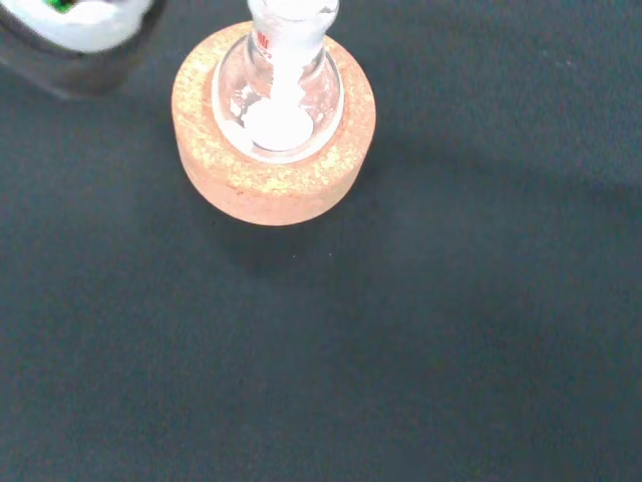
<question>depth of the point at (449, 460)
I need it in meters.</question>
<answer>0.230</answer>
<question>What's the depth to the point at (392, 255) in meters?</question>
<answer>0.254</answer>
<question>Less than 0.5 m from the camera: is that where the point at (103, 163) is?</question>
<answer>yep</answer>
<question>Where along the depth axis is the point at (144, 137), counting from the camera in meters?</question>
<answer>0.256</answer>
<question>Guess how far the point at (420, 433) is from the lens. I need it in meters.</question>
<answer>0.232</answer>
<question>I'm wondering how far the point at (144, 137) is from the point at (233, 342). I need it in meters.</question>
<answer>0.094</answer>
